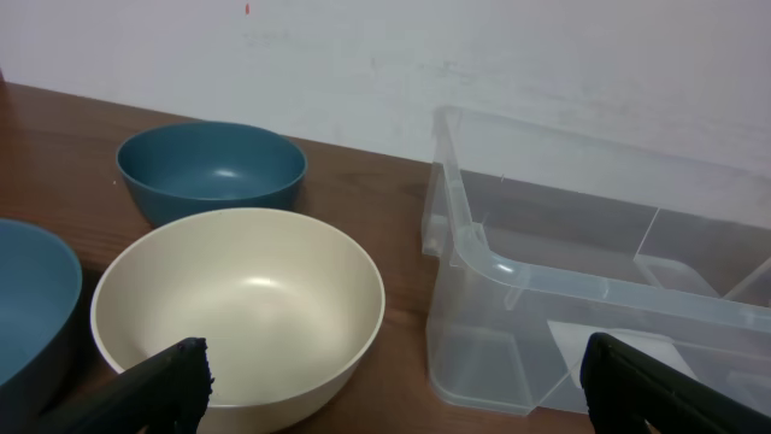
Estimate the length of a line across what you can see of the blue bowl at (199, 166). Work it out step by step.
True size ≈ 15.3 cm
Opposite edges: (125, 180), (304, 157)
Apparent size = √((304 - 125)² + (180 - 157)²) = 180 px
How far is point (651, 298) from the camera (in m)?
0.20
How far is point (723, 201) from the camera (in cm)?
44.3
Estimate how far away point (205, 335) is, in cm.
27.5
